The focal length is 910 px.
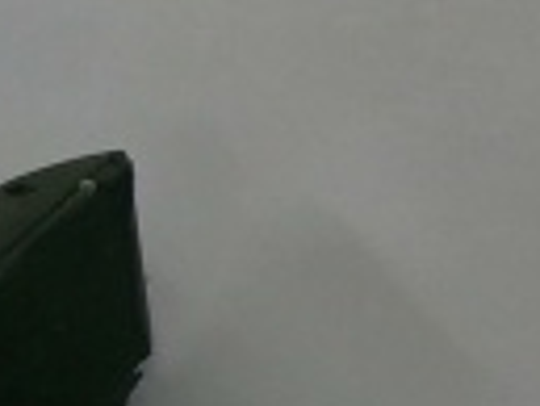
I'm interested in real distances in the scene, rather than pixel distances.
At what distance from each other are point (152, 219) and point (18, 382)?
0.143 ft

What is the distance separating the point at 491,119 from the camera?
0.110 meters

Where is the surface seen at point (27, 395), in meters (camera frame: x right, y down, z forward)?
(-0.017, 0.014, 0.075)

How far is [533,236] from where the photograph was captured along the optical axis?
0.339 ft

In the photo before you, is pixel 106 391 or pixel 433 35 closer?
pixel 106 391

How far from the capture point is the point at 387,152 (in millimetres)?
112

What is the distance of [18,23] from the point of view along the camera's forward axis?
13.3cm

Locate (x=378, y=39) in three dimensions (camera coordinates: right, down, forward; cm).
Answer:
(1.4, -2.1, 11.8)

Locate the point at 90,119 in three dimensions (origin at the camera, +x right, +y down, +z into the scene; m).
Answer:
(-0.022, -0.011, 0.124)

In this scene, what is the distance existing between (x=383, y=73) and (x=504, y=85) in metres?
0.016

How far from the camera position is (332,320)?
106 millimetres

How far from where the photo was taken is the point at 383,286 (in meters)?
0.106

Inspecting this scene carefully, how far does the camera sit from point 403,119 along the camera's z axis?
11.3cm

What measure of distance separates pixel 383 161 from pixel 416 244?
12 millimetres

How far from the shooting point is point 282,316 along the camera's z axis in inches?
4.23

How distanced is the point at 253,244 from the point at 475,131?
0.030 meters

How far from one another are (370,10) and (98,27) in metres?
0.036

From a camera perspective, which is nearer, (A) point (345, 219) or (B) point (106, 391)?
(B) point (106, 391)

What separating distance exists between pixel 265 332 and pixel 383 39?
0.040 m

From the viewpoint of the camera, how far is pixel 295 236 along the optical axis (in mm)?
111
